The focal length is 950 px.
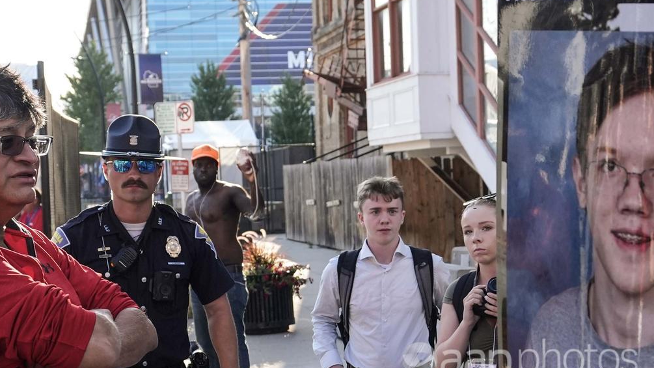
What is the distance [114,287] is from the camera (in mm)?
3135

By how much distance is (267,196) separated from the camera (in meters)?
34.5

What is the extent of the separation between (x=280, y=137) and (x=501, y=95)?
56.1m

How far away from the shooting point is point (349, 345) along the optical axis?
5.19 meters

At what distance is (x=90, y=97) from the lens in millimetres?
62481

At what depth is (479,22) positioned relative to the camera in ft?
42.1

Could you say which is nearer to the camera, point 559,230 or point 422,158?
point 559,230

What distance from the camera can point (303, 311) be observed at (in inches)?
544

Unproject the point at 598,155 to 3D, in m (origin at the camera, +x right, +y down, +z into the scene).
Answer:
(0.55, -0.06, 1.92)

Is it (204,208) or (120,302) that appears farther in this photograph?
(204,208)

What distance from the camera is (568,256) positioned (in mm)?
1940

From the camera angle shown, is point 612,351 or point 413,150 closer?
point 612,351

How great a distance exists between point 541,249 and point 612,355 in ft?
0.86

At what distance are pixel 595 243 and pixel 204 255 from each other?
9.12 ft

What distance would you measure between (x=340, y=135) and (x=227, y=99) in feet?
140

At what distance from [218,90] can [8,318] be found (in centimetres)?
6959

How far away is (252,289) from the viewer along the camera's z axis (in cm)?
1151

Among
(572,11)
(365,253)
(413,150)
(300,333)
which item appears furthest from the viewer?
(413,150)

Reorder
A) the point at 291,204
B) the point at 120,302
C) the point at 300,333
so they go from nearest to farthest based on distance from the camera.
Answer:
the point at 120,302, the point at 300,333, the point at 291,204

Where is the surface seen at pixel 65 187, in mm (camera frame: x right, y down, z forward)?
(-2468, 36, 9014)

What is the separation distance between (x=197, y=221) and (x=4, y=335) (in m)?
6.54

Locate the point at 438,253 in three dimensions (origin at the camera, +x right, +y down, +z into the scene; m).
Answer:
(2.12, 1.32, 17.87)
